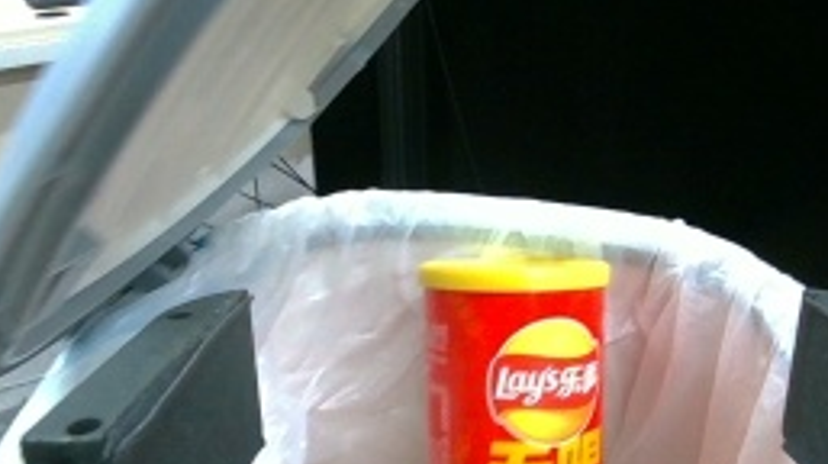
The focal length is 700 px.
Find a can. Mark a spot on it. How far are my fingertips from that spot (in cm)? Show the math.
Where the fingertips would meet: at (530, 317), depth ≈ 11.2 cm
Can: at (510, 307), depth ≈ 22.7 cm
Ahead = object depth - fingertip depth = 22.7 - 11.2 = 11.5 cm
Right of the fingertips ≈ 0.4 cm
Down from the fingertips ≈ 0.4 cm
Straight-line distance = √(ahead² + right² + down²) = √(11.5² + 0.4² + 0.4²) = 11.5 cm
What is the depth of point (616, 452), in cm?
29.5
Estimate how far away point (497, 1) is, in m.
0.956
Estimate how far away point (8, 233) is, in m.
0.108
